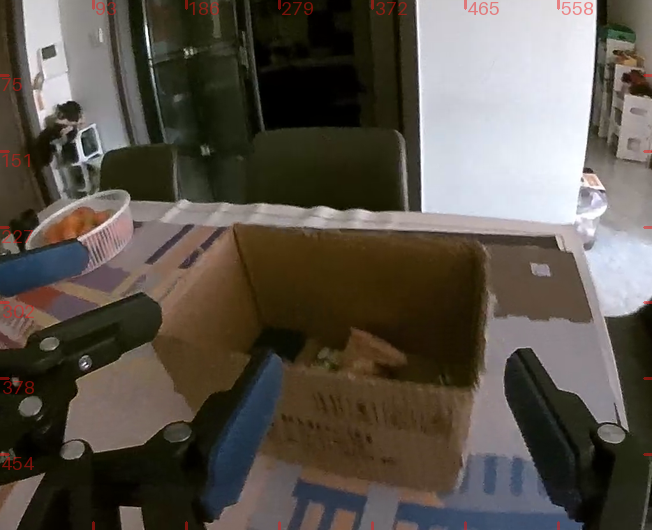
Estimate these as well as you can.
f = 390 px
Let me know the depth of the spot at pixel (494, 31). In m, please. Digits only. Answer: 1.025
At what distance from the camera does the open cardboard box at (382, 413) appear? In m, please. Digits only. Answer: 0.215
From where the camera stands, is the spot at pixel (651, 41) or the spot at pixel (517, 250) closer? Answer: spot at pixel (517, 250)
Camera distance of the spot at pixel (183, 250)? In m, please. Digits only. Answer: 0.676
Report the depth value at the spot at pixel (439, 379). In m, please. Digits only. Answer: 0.353
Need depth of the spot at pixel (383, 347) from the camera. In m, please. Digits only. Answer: 0.358
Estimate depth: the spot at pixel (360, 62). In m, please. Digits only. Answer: 1.490
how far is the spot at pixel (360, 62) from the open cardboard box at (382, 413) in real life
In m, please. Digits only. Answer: 1.579
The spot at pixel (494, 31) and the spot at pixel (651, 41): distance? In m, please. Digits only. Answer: 2.723
